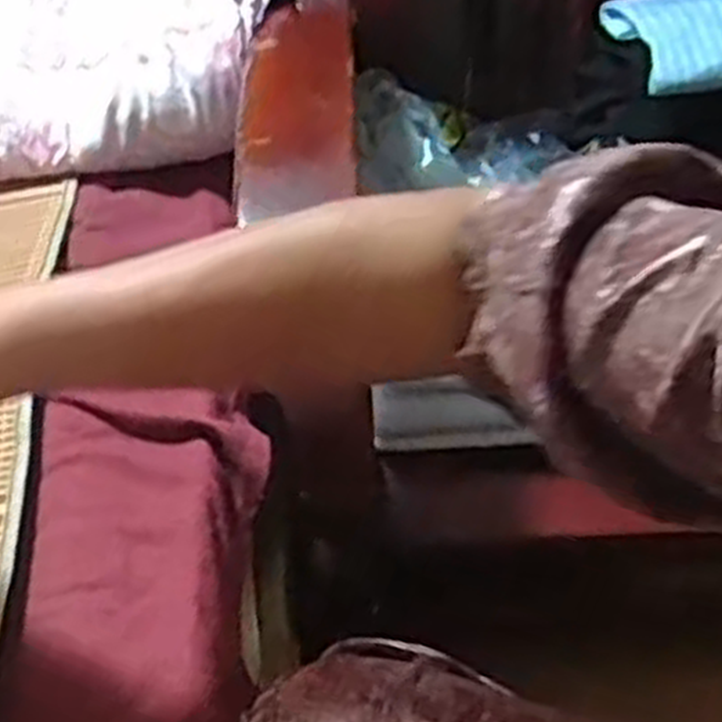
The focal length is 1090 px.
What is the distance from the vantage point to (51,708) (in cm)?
51.5

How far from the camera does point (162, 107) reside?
0.80m

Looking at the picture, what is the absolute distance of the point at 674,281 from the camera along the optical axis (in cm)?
34.6

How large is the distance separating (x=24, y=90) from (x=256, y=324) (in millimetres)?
460

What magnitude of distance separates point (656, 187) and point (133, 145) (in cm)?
50.2

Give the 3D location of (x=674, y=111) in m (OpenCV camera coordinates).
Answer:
(0.238, -0.187, 0.862)

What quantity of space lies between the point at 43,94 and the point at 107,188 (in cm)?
8.1

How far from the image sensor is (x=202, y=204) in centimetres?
79.7

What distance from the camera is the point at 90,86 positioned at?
0.81m

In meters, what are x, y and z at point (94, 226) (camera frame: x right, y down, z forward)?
(-0.190, -0.095, 0.787)

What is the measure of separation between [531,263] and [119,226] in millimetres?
467

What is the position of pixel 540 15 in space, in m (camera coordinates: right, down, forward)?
(0.197, -0.377, 1.263)

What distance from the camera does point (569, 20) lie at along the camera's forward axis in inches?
49.90

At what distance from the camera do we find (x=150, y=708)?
0.53 m

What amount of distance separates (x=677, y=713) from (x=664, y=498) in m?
0.62

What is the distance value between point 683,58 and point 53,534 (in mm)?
567

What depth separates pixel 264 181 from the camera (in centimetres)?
66.8

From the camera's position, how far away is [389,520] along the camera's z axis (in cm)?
73.6
